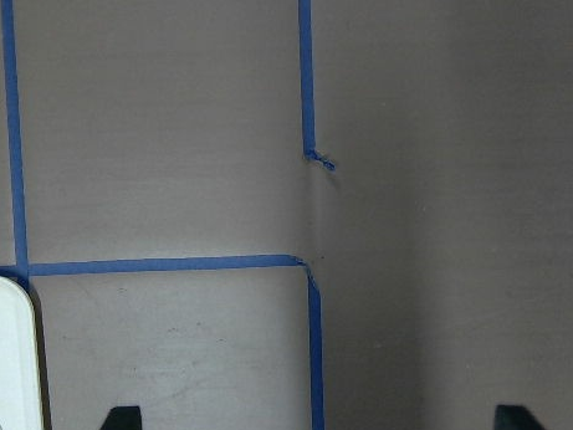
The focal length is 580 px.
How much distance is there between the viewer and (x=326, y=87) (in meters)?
0.467

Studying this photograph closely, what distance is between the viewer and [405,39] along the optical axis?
0.465 meters

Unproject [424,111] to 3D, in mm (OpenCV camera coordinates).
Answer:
(112, -84, 469)

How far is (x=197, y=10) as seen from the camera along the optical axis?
46.2 cm

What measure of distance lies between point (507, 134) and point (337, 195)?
14.7 cm

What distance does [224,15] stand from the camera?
0.463m

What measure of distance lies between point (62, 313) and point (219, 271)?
0.135 m

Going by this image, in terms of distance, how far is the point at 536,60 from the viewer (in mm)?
467

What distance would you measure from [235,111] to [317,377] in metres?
0.230

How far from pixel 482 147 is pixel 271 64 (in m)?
0.185

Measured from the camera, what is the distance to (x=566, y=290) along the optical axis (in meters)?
0.479

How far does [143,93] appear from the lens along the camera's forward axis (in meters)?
0.467

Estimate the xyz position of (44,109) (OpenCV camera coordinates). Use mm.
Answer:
(-198, -86, 467)

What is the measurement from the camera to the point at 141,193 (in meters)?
0.472

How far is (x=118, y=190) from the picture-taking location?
47.2 centimetres

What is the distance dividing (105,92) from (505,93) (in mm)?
325

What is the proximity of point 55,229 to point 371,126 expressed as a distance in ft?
0.895

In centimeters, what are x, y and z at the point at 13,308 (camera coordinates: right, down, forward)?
(-22.6, 7.7, 47.3)
